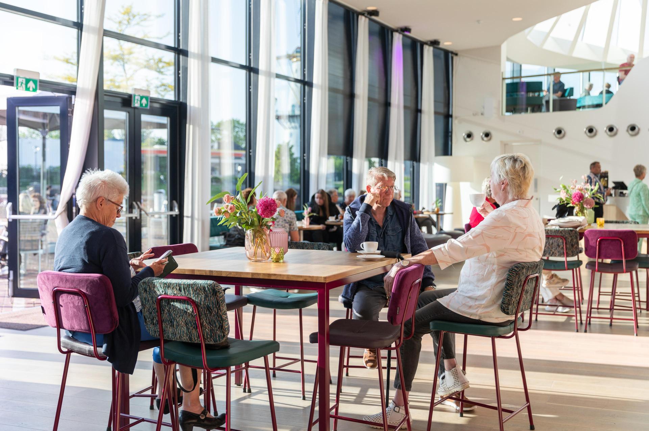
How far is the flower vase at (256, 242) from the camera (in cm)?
331.4
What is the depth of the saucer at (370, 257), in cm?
330.7
